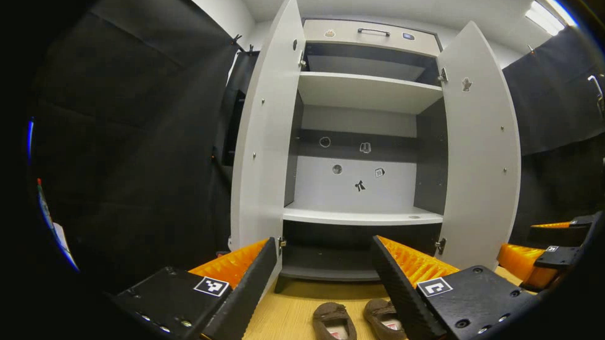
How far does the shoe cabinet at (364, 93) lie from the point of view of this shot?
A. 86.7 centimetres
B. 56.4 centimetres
B. 56.4 centimetres
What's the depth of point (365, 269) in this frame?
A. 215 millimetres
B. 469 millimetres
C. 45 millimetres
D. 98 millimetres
B. 469 millimetres
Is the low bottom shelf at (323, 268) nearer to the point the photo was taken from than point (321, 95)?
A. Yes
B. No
A. Yes
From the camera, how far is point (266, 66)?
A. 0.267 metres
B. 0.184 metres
A. 0.267 metres
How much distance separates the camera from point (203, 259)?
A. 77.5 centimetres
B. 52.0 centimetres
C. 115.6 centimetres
A. 77.5 centimetres
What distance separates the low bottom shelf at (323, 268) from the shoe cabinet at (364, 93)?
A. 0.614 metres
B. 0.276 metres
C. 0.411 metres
A. 0.614 metres
